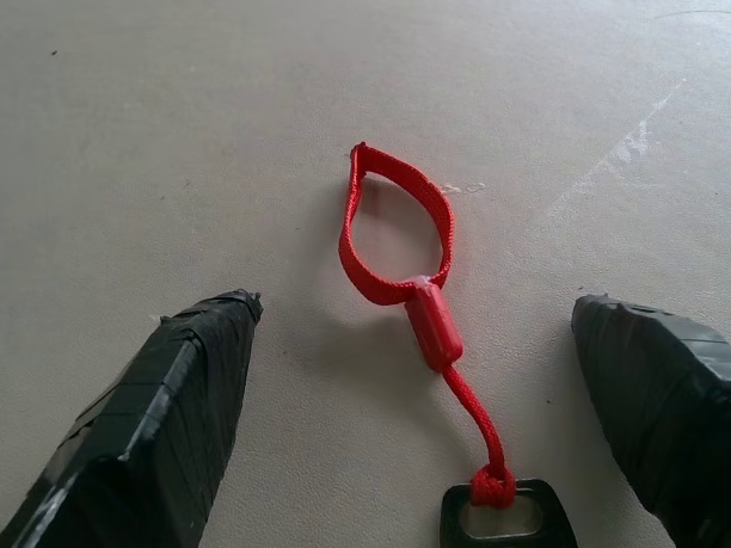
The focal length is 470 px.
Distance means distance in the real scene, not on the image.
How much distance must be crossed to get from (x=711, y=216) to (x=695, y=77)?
0.200 feet

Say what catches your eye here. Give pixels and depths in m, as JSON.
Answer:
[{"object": "keychain", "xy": [399, 256], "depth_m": 0.117}]

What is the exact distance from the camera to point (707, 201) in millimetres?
128

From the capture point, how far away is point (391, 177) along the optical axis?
0.419 ft

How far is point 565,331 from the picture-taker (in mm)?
106

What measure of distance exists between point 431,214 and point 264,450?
0.07 meters

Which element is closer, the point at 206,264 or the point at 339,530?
the point at 339,530

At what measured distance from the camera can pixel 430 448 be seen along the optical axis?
9.2cm

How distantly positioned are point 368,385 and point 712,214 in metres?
0.10

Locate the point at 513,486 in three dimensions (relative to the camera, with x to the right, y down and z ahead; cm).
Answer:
(2.6, 3.7, 8.4)

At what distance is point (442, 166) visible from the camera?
0.443ft

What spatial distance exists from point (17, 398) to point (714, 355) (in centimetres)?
12.3

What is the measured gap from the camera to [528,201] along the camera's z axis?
128mm

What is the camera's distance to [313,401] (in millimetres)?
97

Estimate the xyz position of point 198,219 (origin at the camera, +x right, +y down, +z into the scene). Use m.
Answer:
(-0.044, -0.015, 0.126)

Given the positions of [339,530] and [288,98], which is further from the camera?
[288,98]

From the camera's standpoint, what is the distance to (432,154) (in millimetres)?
138
